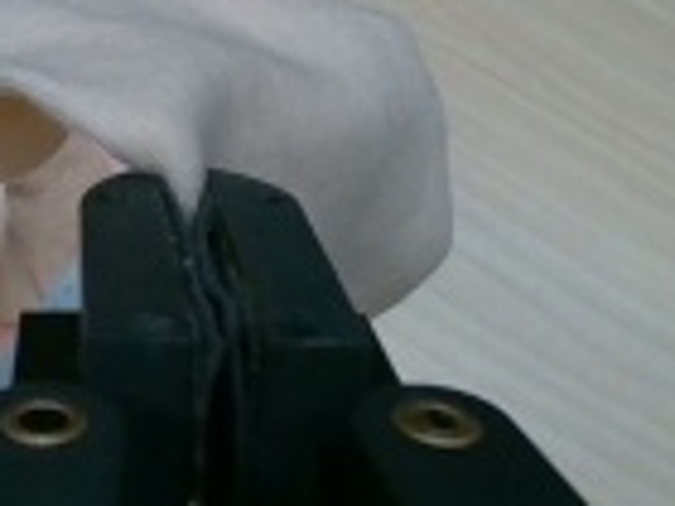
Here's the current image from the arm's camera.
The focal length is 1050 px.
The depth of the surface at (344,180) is 16.0 cm.
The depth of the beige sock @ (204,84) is 12.7 cm.
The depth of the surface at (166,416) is 8.0 cm.
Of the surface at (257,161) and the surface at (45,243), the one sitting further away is the surface at (45,243).
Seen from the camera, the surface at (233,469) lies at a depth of 8.0 cm.
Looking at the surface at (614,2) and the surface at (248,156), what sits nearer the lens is the surface at (248,156).
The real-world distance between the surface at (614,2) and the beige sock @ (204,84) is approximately 30.5 cm.
